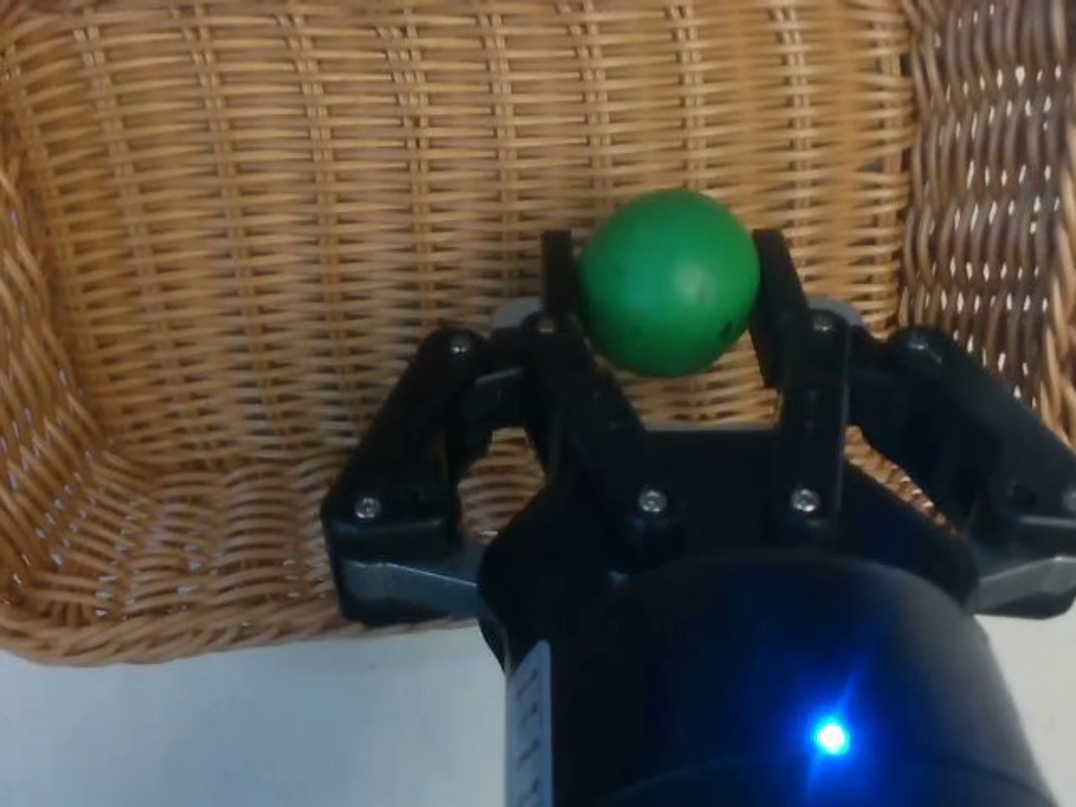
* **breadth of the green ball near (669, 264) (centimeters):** 4
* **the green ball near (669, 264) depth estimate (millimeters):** 200
